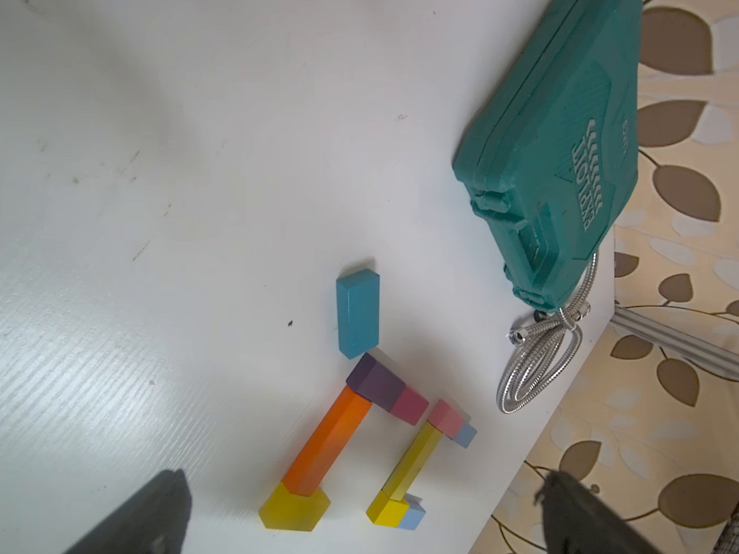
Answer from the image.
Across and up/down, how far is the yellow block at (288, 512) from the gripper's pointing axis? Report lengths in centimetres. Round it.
It's 6 centimetres left and 20 centimetres down in the gripper's frame.

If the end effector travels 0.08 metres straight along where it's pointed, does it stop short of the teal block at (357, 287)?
Yes.

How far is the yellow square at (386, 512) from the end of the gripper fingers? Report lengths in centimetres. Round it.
Roughly 36 centimetres.

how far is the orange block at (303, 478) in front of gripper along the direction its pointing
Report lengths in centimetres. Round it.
About 13 centimetres, forward only.

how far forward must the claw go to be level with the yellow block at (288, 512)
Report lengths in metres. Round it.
The yellow block at (288, 512): 0.12 metres.

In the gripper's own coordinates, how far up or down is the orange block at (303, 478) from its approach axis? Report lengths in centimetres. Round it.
It's 17 centimetres down in the gripper's frame.

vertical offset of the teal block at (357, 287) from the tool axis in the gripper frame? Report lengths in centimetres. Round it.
In the gripper's own frame, the vertical correction needed to align with the teal block at (357, 287) is 3 centimetres down.

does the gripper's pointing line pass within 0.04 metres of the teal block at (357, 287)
Yes.

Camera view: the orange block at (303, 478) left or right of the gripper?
Left for the orange block at (303, 478).

